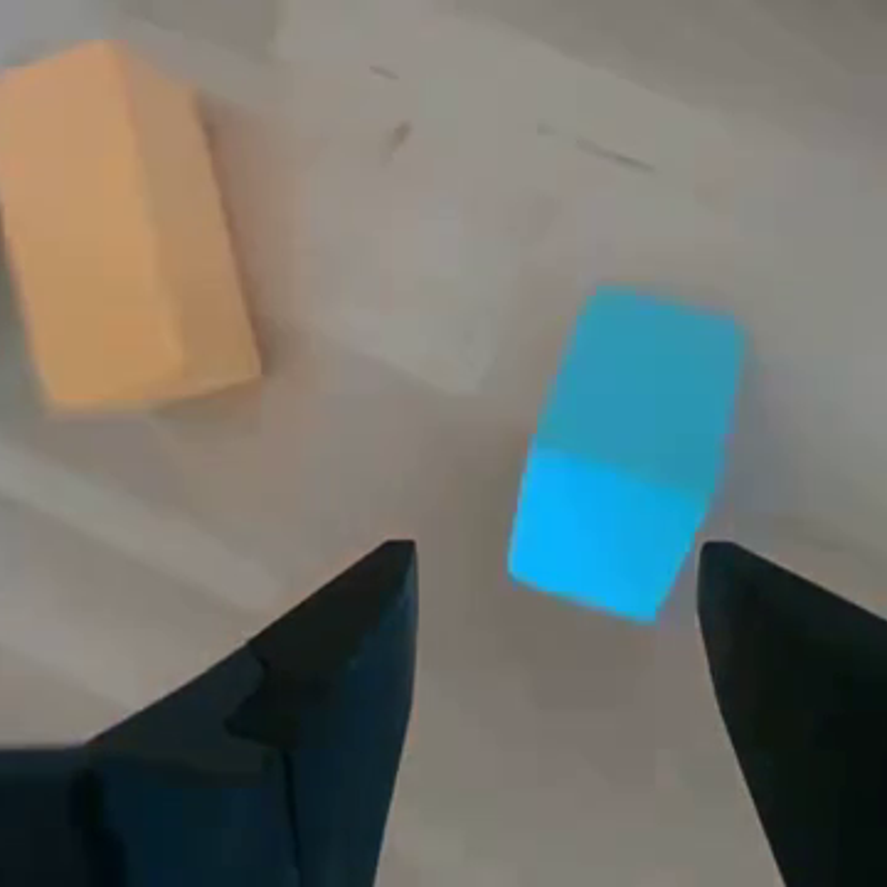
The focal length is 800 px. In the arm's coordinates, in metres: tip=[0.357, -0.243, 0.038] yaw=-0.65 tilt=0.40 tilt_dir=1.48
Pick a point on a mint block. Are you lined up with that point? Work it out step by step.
Mint block: pixel (622, 481)
Where the gripper would land: (583, 561)
Error right in the picture ≈ 0.006 m
Error up in the picture ≈ 0.013 m
Picture right, in the arm's axes = (cos(yaw), sin(yaw)) = (cos(-0.65), sin(-0.65)) = (0.796, -0.605)
Picture up, in the arm's axes = (-sin(yaw), cos(yaw)) = (0.605, 0.796)
Move = error right × picture right + error up × picture up = 0.006 × (0.796, -0.605) + 0.013 × (0.605, 0.796) = (0.013, 0.007) m
New position = tip + move = (0.357, -0.243) + (0.013, 0.007) = (0.370, -0.236) m
Length of the move = √(0.013² + 0.007²) = 0.015 m
Lined up (within 0.02 m)? 0.015 < 0.02, so yes
